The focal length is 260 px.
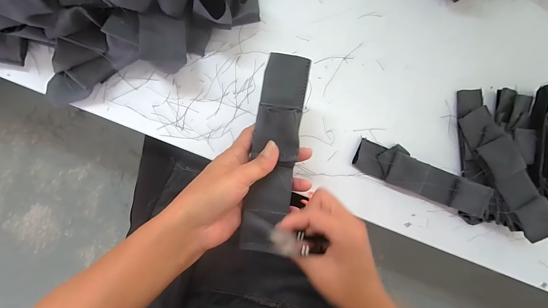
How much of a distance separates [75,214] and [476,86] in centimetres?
133.5

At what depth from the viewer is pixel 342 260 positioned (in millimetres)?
207

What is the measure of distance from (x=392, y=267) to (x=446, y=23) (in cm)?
117.0

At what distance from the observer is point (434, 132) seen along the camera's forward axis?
0.387 metres

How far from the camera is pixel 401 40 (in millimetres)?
376

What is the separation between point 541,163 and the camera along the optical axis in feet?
1.218

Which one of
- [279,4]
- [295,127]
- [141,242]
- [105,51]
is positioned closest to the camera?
[141,242]

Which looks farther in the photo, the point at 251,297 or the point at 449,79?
the point at 449,79

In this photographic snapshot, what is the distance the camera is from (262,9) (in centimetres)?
33.6

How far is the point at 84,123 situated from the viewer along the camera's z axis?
1014 millimetres

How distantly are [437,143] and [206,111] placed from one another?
13.47 inches

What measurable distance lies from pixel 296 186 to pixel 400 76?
0.794ft

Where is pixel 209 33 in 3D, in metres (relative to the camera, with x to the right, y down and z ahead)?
(-0.077, -0.145, 0.307)

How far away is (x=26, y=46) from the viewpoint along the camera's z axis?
292mm

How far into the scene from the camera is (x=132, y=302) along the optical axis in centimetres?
19.6

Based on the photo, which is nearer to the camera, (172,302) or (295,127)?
(295,127)

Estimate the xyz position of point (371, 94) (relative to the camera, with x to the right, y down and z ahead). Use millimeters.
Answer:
(140, -86, 366)

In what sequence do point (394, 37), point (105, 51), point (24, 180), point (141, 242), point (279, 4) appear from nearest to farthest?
1. point (141, 242)
2. point (105, 51)
3. point (279, 4)
4. point (394, 37)
5. point (24, 180)

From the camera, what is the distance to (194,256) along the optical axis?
21.3 cm

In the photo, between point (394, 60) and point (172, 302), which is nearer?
point (172, 302)

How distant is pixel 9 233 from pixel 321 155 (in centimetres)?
138.1

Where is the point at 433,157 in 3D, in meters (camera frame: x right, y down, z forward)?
(0.241, 0.006, 0.386)

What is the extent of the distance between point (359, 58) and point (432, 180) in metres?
0.202
